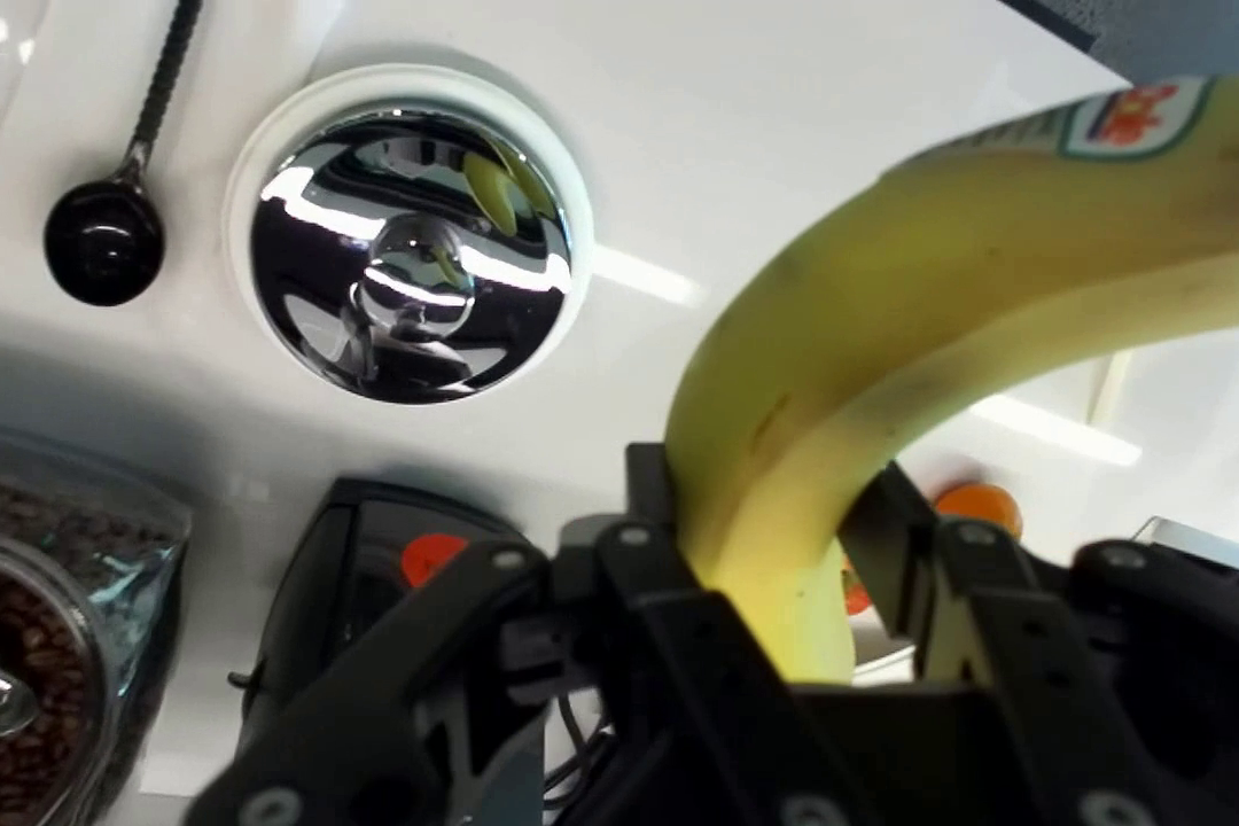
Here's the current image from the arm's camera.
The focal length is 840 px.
(1) Relative to the camera, where is the banana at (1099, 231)? Axes are x right, y down, z forward; units are millimeters.
Solution: [60, -22, 101]
(2) Express the location of the shiny round lid relative to the camera as a 3D vector in millimeters, with the axes being x right, y down, z forward.
Solution: [-75, -71, 335]
